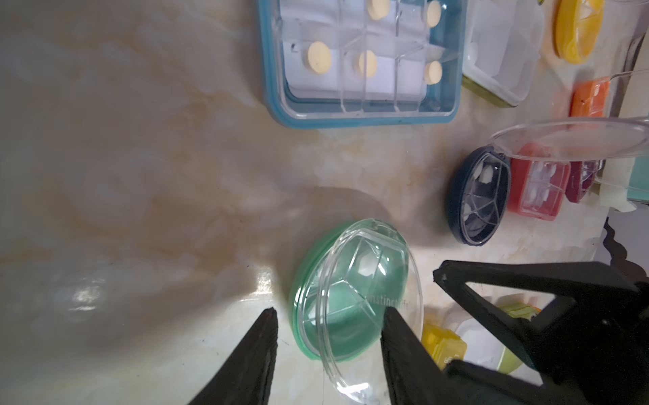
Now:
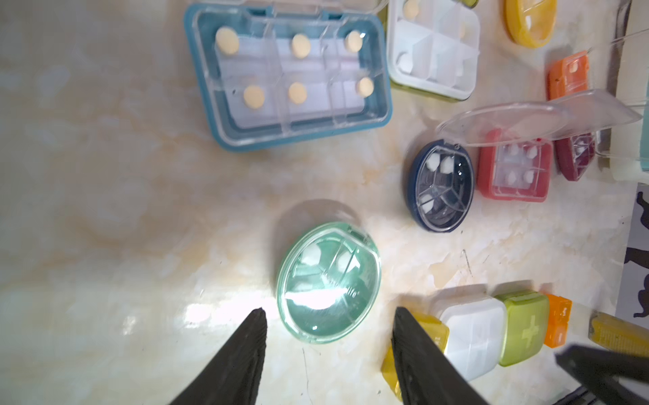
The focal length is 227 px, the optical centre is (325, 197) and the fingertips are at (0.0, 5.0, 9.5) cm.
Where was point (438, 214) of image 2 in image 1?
[470, 225]
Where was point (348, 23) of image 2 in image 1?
out of view
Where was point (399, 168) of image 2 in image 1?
[443, 172]
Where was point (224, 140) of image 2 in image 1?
[284, 108]
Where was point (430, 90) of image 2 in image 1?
[490, 89]
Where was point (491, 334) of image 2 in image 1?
[495, 348]
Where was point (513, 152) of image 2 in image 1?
[539, 168]
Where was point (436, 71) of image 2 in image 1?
[500, 69]
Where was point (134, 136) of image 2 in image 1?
[154, 84]
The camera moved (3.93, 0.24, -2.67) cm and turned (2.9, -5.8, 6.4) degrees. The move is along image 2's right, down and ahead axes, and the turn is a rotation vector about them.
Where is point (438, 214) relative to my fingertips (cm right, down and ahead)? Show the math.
In image 1: (470, 225)
Lens distortion: small
Corrected for the turn = (470, 225) rotated by (-2.9, 5.8, -6.4) degrees = (509, 220)
Shift in x = 509 - 438 = 71 px
Pixels from centre = 509 - 325 = 184 px
Depth = (focal length * move right - pixels from centre * move ahead) / shift = (227 * 3.93 - 184 * (-2.67)) / 71 = (892.11 - (-491.28)) / 71 = 1383.39 / 71 = 19.5 cm
Right of the camera = (x - centre x) * depth / focal length = (438 - 325) * 19.5 / 227 = 9.7 cm
Down from the camera = (y - centre y) * depth / focal length = (214 - 197) * 19.5 / 227 = 1.5 cm
Offset = (right, down, depth) - fingertips = (9.7, 1.5, 19.5) - (0.0, 5.0, 9.5) = (9.7, -3.5, 10.0) cm
Would the fingertips close on that exact spot? no
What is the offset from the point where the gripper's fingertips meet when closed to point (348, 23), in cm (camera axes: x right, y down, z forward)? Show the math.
In image 1: out of view, so can't triangulate
Depth by eye ≈ 13.7 cm
Right of the camera ≈ 1.4 cm
Down from the camera ≈ -9.8 cm
Offset = (right, down, depth) - fingertips = (1.4, -9.8, 13.7) - (0.0, 5.0, 9.5) = (1.4, -14.8, 4.2) cm
Would the fingertips close on that exact spot? no
